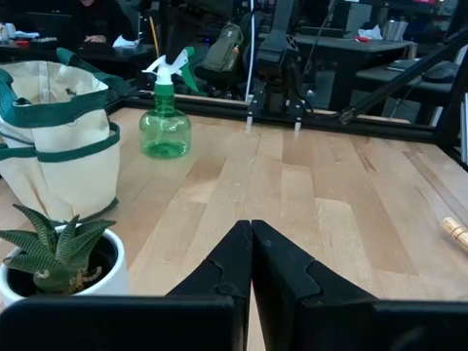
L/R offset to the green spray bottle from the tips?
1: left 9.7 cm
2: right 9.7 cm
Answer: 1
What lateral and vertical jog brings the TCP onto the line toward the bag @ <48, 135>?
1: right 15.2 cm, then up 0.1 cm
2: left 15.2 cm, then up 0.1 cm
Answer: 2
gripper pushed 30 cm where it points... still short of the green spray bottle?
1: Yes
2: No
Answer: 1
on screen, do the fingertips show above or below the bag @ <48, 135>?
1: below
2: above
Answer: 1
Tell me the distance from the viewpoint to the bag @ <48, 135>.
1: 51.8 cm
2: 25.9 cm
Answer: 2
